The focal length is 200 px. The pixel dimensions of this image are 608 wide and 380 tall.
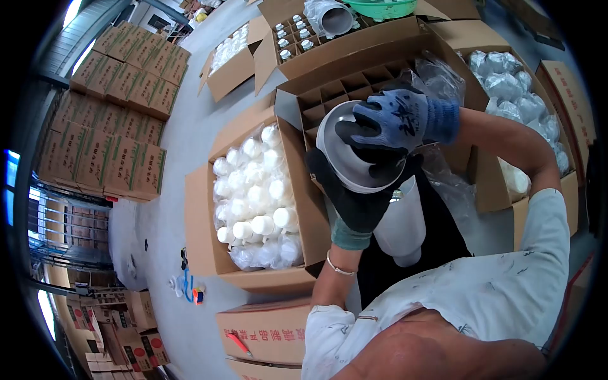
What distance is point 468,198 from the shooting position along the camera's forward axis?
578 millimetres

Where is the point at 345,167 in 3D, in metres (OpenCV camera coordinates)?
(0.051, -0.026, 0.234)

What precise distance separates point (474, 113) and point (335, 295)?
0.36m

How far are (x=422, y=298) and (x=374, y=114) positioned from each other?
30.2 cm

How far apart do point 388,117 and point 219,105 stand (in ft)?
6.30

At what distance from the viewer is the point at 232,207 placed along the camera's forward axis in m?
0.91

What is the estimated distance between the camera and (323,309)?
12.28 inches

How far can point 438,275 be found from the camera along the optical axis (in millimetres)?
284

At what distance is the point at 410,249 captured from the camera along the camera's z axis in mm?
381

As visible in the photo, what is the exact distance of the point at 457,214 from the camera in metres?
0.58

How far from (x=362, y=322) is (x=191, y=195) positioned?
114.1cm

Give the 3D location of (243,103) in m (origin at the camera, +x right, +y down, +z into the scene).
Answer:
(-0.512, -0.719, 1.463)

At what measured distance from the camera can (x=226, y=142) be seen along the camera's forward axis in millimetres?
999

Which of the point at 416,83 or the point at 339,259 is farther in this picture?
the point at 416,83

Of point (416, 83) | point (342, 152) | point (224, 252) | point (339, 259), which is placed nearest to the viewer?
point (342, 152)

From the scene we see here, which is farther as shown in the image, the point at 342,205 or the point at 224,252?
the point at 224,252

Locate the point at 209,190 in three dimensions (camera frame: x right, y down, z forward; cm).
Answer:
(-53.9, 1.0, 101.7)

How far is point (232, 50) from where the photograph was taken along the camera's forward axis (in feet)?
4.51

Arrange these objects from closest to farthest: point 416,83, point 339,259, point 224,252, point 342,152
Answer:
point 342,152 < point 339,259 < point 416,83 < point 224,252

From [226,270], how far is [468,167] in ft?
4.30

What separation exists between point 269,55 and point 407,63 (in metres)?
0.68

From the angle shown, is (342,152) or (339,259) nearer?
(342,152)

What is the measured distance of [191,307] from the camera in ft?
4.75
